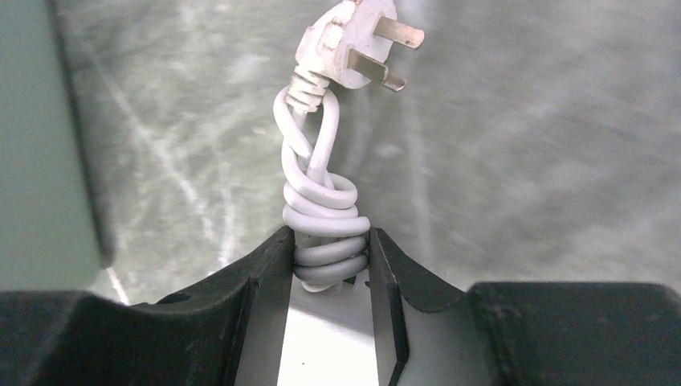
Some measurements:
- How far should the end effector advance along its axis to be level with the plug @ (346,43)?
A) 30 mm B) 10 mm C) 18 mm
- A) 30 mm
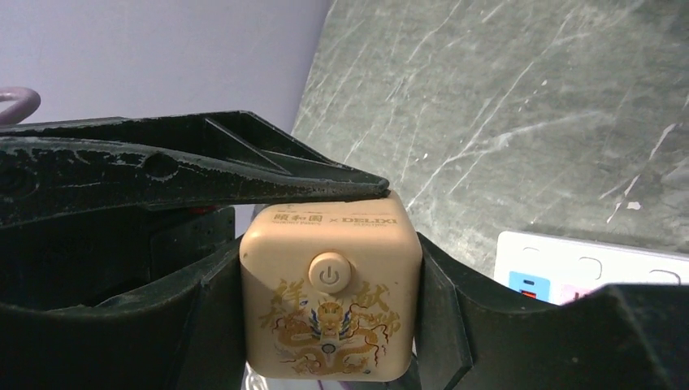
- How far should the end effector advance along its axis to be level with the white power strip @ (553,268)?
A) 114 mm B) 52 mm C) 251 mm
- B) 52 mm
